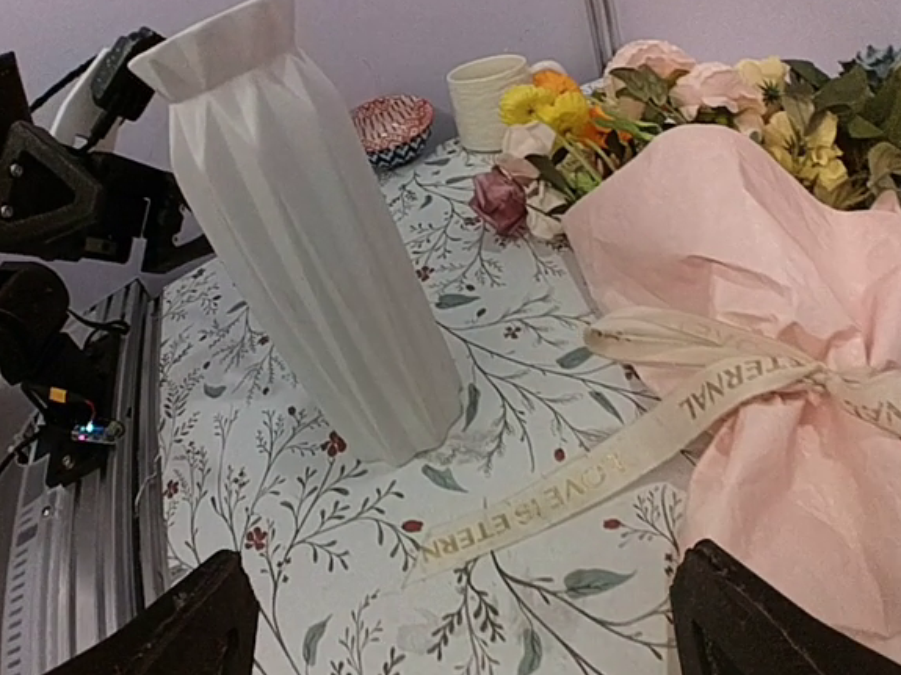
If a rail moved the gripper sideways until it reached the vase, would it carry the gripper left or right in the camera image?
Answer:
left
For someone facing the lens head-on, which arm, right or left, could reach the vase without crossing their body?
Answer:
right
